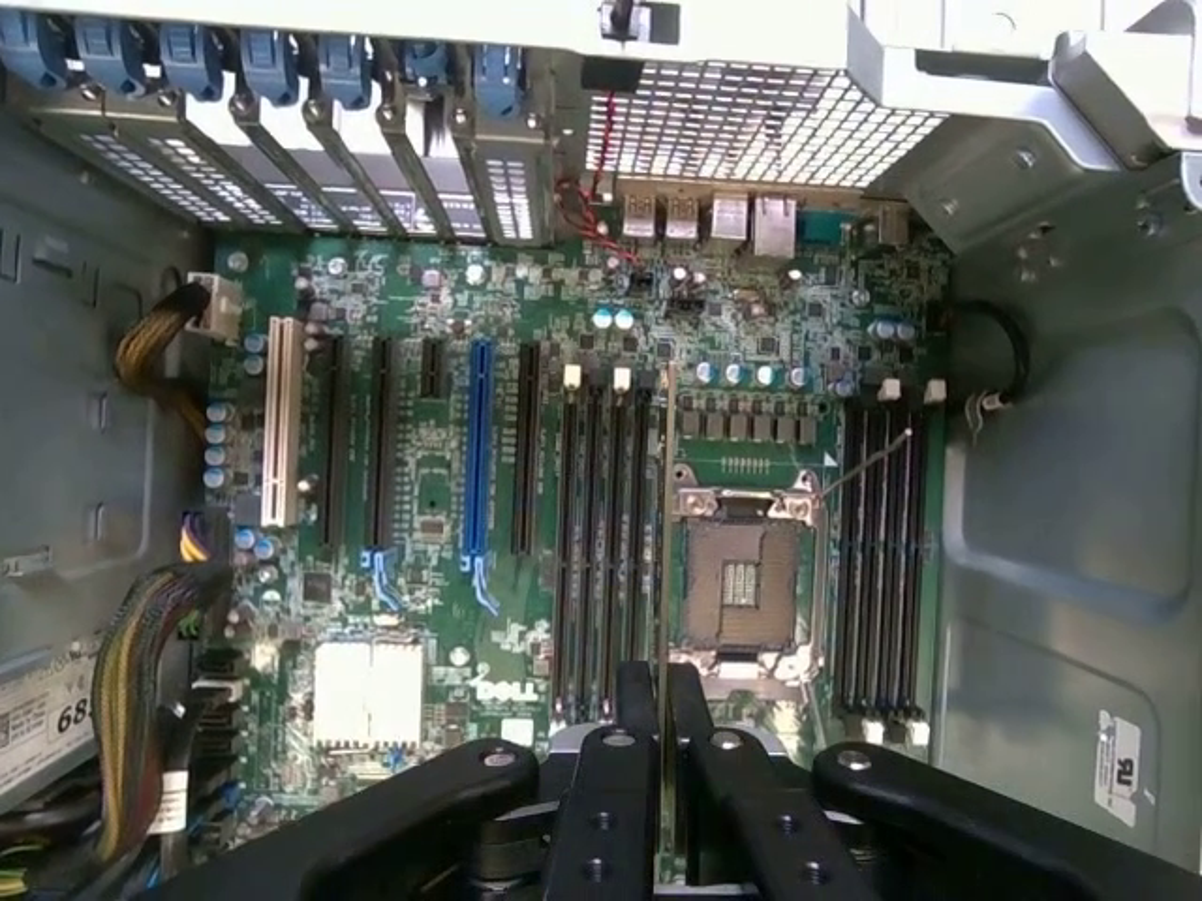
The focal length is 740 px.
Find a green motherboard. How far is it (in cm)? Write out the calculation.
Position in the image: (461, 571)
Edge pixels: (233, 536), (837, 513)
Size in pixels = √((837 - 233)² + (536 - 513)²) = 604 px
Physical size ≈ 26.0 cm
Distance from the camera = focal length × physical size / size in pixels = 740 × 26.0 / 604 = 31.9 cm
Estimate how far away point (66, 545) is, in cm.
23.9
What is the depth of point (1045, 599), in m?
0.264
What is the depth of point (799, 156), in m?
0.261
